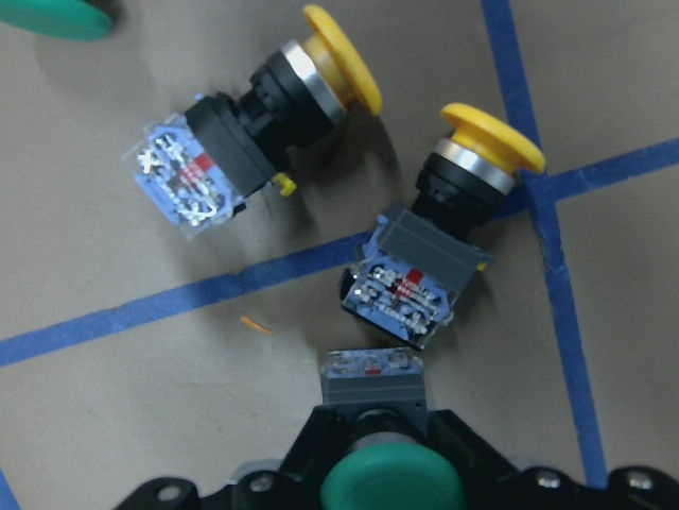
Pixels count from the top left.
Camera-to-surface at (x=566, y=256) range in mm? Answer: 194 millimetres.
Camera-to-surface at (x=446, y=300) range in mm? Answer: 165 millimetres.
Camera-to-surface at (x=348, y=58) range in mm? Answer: 141 millimetres.
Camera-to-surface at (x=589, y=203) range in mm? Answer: 191 millimetres.
